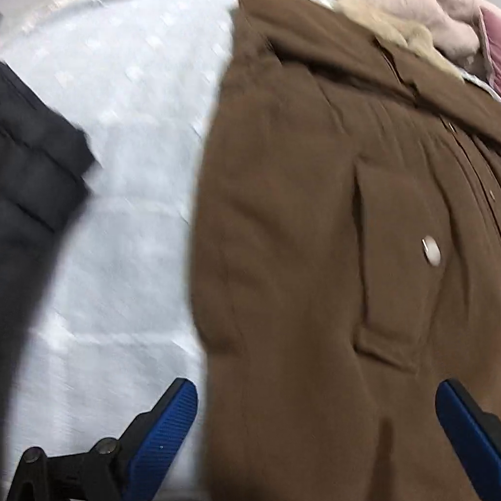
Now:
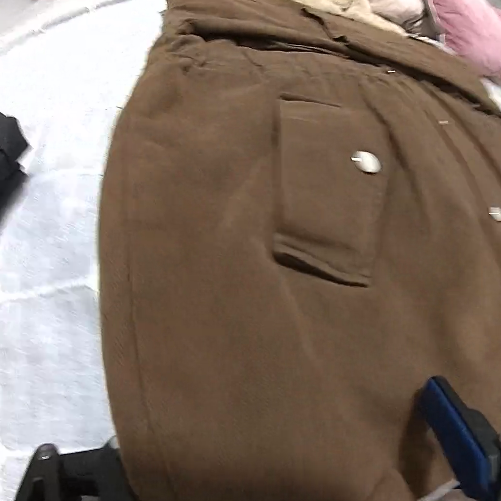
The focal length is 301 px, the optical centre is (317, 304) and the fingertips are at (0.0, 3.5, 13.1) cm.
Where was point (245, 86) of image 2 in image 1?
[326, 137]
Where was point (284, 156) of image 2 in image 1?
[366, 241]
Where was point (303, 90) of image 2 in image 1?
[378, 151]
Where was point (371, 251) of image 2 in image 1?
[423, 338]
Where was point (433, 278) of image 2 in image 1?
[464, 364]
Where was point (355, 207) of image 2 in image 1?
[418, 297]
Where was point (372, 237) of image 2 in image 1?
[425, 326]
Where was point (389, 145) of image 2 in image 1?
[448, 226]
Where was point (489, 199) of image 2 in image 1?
out of view
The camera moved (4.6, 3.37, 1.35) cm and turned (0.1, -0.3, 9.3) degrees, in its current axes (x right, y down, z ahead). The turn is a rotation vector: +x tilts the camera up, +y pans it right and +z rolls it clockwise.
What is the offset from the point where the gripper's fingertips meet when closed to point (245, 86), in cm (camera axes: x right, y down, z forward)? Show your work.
In image 1: (326, 137)
Lens distortion: too large to triangulate
Depth ~ 16.2 cm
Right of the camera ~ -5.0 cm
Down from the camera ~ -15.0 cm
Offset = (right, down, depth) - fingertips = (-5.0, -15.0, 16.2) - (0.0, 3.5, 13.1) = (-5.0, -18.5, 3.1) cm
Between the fingers? no
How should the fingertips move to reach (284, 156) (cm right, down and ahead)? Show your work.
In image 1: (366, 241)
Lens distortion: large, but it has little effect on this depth
Corrected for the turn = (366, 241) rotated by (-0.1, 0.3, -9.3) degrees = (357, 234)
Parallax in y = 234 - 156 = 78 px
Pixels from centre = 234 - 304 = -70 px
Depth = (focal length * move down - pixels from centre * move ahead) / parallax = (301 * 3.37 - (-70) * 1.35) / 78 = (1014.37 - (-94.5)) / 78 = 1108.87 / 78 = 14.2 cm
Right of the camera ~ -1.7 cm
Down from the camera ~ -7.7 cm
Offset = (right, down, depth) - fingertips = (-1.7, -7.7, 14.2) - (0.0, 3.5, 13.1) = (-1.7, -11.2, 1.1) cm
Between the fingers? no
